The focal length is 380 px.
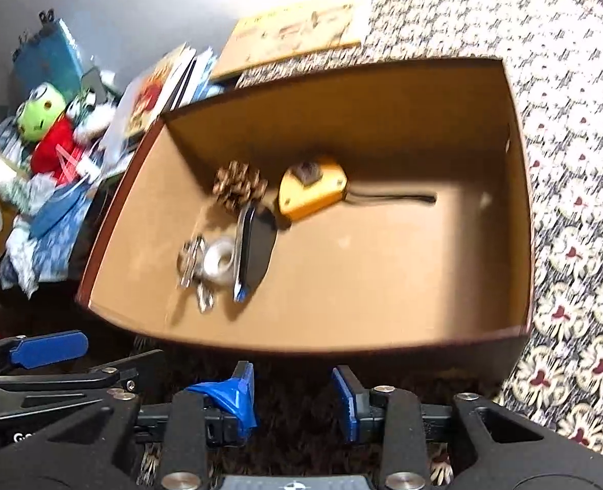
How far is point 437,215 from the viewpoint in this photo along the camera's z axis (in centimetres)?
30.3

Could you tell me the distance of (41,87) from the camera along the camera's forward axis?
642mm

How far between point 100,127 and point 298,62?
40.8 cm

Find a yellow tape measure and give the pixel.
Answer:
[310, 188]

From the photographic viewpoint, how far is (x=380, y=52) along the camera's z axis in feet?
1.451

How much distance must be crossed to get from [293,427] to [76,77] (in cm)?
81.6

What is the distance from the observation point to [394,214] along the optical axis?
320mm

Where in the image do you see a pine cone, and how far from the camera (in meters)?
[239, 183], 0.356 meters

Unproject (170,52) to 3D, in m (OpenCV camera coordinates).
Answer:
(-0.255, -0.385, 0.654)

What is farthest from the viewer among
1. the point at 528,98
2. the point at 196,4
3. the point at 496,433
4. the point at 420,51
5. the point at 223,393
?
the point at 196,4

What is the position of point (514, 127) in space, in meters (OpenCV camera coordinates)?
(0.134, -0.077, 0.206)

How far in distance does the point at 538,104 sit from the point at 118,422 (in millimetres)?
417

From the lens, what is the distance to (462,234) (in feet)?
0.940

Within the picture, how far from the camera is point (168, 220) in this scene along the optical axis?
37.8cm

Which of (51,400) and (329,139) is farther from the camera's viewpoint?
(329,139)

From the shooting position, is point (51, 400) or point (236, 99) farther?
point (236, 99)

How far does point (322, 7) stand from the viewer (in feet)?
1.758

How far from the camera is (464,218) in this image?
0.958 ft

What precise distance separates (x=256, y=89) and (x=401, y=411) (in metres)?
0.293

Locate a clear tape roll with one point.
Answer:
[218,260]

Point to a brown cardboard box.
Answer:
(523, 232)
